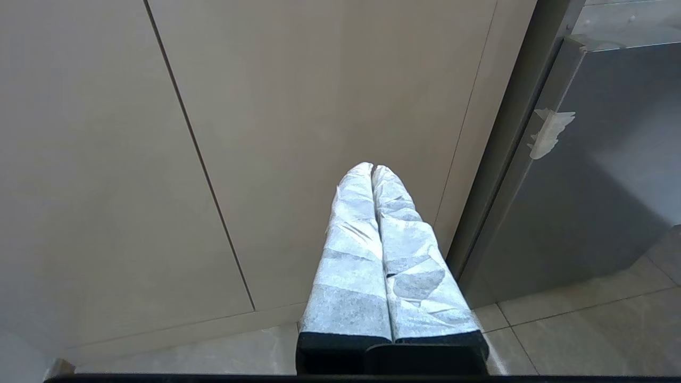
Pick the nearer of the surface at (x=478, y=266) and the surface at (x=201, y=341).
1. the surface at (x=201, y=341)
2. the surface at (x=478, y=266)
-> 2. the surface at (x=478, y=266)
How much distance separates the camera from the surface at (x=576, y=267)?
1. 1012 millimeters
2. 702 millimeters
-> 1. 1012 millimeters
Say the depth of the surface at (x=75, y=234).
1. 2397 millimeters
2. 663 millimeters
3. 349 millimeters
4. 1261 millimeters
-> 2. 663 millimeters
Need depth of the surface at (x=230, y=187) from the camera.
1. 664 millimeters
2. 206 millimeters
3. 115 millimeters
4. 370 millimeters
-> 1. 664 millimeters
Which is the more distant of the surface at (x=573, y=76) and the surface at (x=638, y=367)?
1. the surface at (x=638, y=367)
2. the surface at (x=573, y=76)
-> 1. the surface at (x=638, y=367)
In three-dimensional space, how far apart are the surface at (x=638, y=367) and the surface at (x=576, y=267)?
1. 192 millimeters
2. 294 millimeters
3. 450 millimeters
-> 2. 294 millimeters
